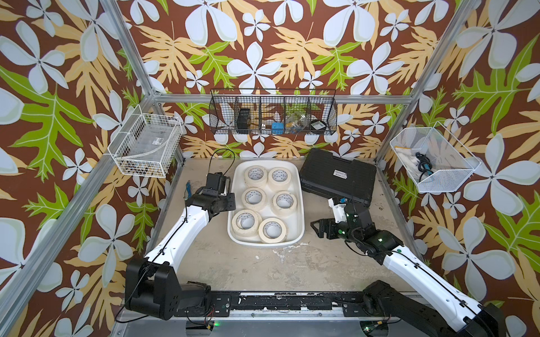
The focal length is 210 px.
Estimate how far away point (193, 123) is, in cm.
109.2
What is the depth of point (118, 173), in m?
0.737
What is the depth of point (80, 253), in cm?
59.1
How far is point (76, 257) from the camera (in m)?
0.577
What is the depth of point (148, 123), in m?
0.868
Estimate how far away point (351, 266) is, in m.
0.844
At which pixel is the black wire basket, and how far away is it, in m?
(240, 115), 1.015 m
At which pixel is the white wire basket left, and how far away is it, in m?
(144, 142), 0.792 m
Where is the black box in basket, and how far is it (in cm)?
(243, 115), 101.8 cm
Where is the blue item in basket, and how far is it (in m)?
(278, 128), 0.969 m
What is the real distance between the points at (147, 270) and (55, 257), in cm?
25.0
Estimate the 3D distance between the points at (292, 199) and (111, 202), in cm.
70.2
